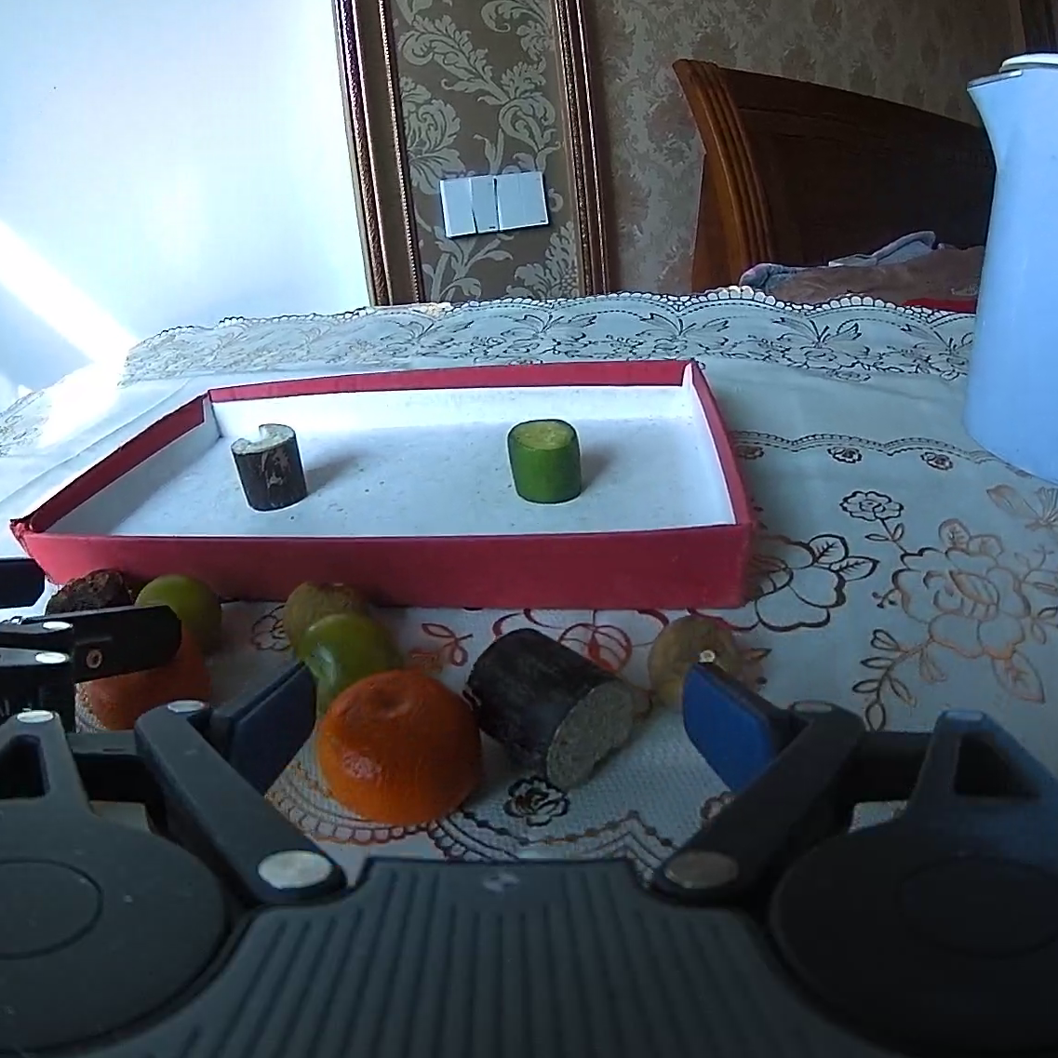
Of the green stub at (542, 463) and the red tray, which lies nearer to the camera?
The red tray.
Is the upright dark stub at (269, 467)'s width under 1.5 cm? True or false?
False.
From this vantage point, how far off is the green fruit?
20.0 cm.
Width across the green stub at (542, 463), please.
3.1 cm.
